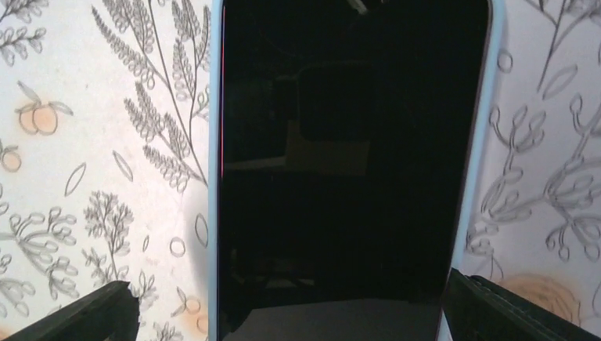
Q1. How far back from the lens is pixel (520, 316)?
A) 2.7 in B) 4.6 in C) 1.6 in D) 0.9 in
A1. A) 2.7 in

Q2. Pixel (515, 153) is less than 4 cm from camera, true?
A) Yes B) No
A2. B) No

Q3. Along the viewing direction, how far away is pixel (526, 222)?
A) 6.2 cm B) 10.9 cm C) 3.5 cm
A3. B) 10.9 cm

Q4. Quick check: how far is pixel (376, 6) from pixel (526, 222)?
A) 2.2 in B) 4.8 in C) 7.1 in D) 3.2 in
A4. D) 3.2 in

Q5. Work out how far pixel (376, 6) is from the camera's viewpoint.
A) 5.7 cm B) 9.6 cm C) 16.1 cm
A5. B) 9.6 cm

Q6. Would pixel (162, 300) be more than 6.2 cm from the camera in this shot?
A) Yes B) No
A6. A) Yes

